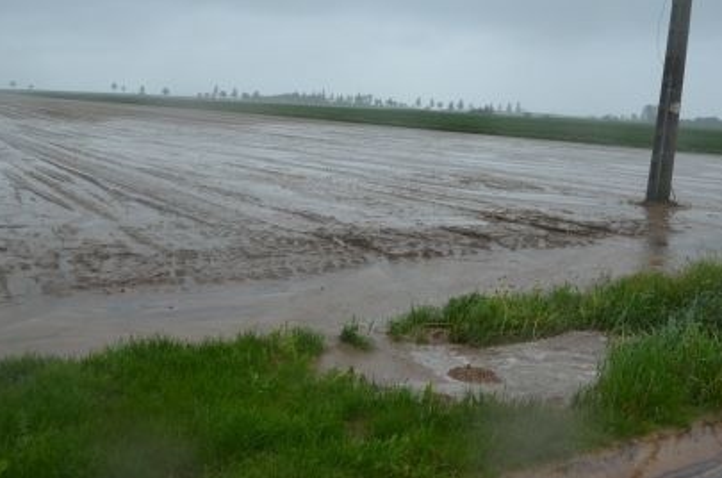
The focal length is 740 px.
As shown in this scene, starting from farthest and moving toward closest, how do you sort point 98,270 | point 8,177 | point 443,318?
point 8,177
point 98,270
point 443,318

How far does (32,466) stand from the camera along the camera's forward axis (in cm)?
396

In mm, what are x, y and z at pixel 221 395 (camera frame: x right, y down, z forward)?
(-933, 1053, 5070)

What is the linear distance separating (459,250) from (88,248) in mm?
5249

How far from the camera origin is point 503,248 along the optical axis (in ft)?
37.4

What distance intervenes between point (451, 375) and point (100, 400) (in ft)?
8.83

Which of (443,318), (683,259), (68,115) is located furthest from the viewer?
(68,115)

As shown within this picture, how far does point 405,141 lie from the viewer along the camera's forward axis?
42.8 metres

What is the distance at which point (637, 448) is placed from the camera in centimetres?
473

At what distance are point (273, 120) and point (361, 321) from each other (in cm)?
6259

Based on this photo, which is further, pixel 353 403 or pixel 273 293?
pixel 273 293

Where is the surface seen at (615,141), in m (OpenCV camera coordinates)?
(19.84, -7.56, 56.06)

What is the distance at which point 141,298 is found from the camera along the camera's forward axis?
8.17 m

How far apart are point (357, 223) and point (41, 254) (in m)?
5.10

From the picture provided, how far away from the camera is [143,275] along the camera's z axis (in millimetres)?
9058

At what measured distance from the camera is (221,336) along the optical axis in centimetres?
685

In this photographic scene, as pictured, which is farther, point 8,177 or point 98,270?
point 8,177

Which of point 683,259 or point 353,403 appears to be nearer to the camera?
point 353,403

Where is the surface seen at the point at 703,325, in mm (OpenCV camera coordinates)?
(3363, 851, 7034)

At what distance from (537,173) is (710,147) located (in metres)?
34.2

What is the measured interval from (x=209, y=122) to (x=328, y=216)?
45.3 meters

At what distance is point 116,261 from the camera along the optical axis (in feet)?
31.7

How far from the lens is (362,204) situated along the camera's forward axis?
15359mm
